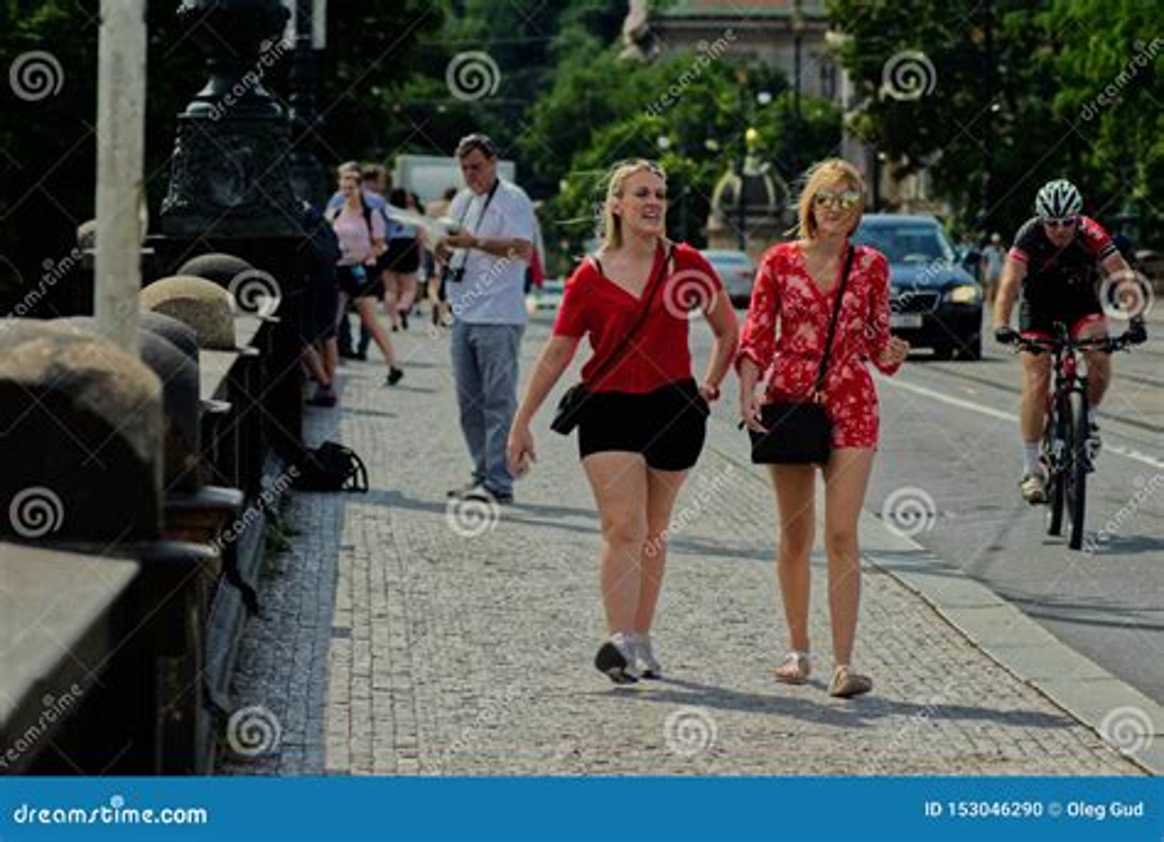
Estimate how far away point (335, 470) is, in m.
16.14
